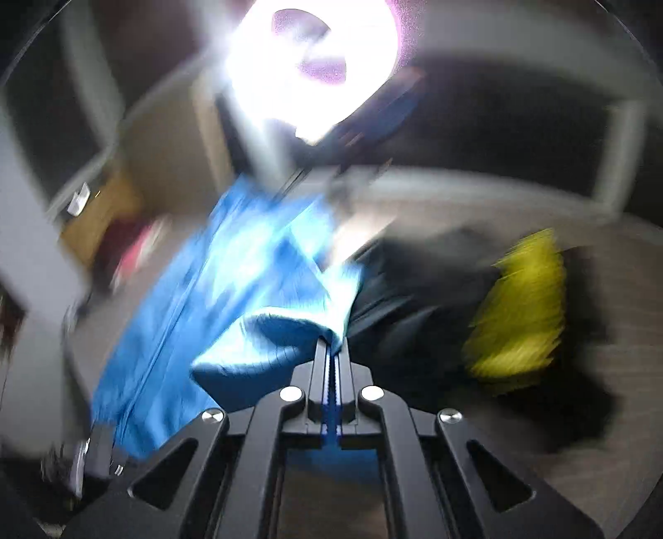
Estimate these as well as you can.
Looking at this photo, is the surface at x=142, y=247 farther from the camera than the surface at x=239, y=125? Write 1 for yes and 0 for no.
1

does the camera sit more than 900 millimeters from the surface at x=165, y=257
Write 1 for yes and 0 for no.
0

What's the camera depth reading for the surface at x=453, y=413? No need to be exact.
65 millimeters.

distance camera the surface at x=208, y=120
No need to be exact.
506 millimeters.

Checking: how far is the surface at x=134, y=144 from my camera right now? No need to be exact.
575 millimeters.

Report the depth value at the surface at x=152, y=273. No need to be exact.
616 millimeters.

How far is the surface at x=165, y=257 located from the surface at x=239, y=125? No need to be exact.
432 millimeters.

